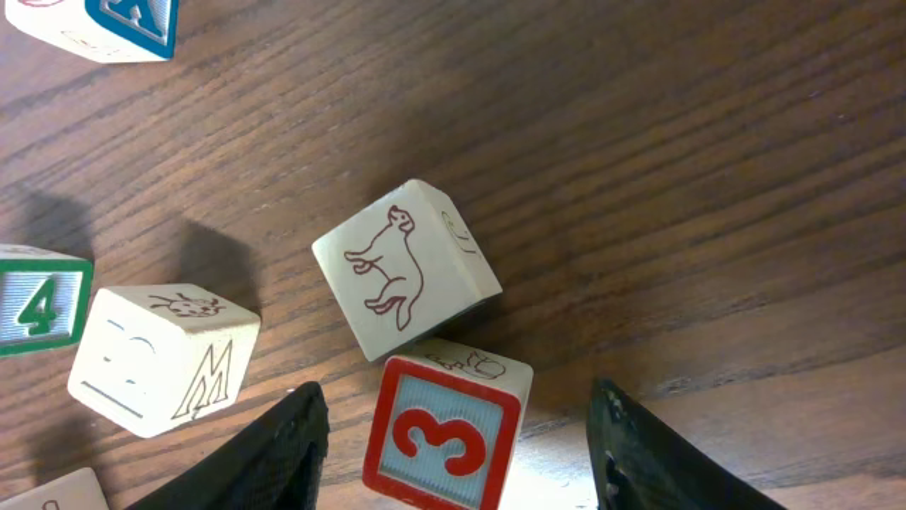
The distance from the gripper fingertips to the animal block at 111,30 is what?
14.5 cm
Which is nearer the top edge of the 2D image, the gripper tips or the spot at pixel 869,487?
the gripper tips
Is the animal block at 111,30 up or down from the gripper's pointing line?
up
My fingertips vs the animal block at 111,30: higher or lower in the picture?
lower
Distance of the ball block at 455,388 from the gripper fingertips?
0.8 cm
